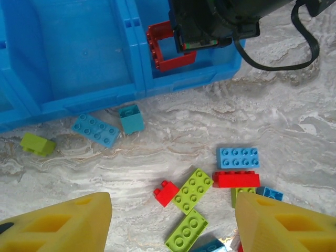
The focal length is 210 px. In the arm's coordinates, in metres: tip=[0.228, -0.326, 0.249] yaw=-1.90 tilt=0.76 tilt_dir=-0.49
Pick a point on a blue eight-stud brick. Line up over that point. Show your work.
Blue eight-stud brick: at (239, 157)
Spot straight below the gripper: (150, 193)
Gap right in the image ≈ 0.136 m
Gap up in the image ≈ 0.054 m
Image right, in the arm's axes = (cos(yaw), sin(yaw)) = (cos(-1.90), sin(-1.90)) = (-0.323, -0.946)
Image up, in the arm's axes = (-sin(yaw), cos(yaw)) = (0.946, -0.323)
Move = gap right × image right + gap up × image up = 0.136 × (-0.323, -0.946) + 0.054 × (0.946, -0.323) = (0.007, -0.146) m
Goal = tip + move = (0.228, -0.326) + (0.007, -0.146) = (0.235, -0.472) m
Length of the move = √(0.007² + (-0.146)²) = 0.146 m
Lined up before moving (within 0.02 m)? 0.146 ≥ 0.02, so no
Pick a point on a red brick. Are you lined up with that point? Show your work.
Red brick: at (236, 179)
Spot straight below the gripper: (150, 193)
Gap right in the image ≈ 0.124 m
Gap up in the image ≈ 0.019 m
Image right, in the arm's axes = (cos(yaw), sin(yaw)) = (cos(-1.90), sin(-1.90)) = (-0.323, -0.946)
Image up, in the arm's axes = (-sin(yaw), cos(yaw)) = (0.946, -0.323)
Move = gap right × image right + gap up × image up = 0.124 × (-0.323, -0.946) + 0.019 × (0.946, -0.323) = (-0.022, -0.123) m
Goal = tip + move = (0.228, -0.326) + (-0.022, -0.123) = (0.206, -0.449) m
Length of the move = √((-0.022)² + (-0.123)²) = 0.125 m
Lined up (within 0.02 m)? 0.125 ≥ 0.02, so no
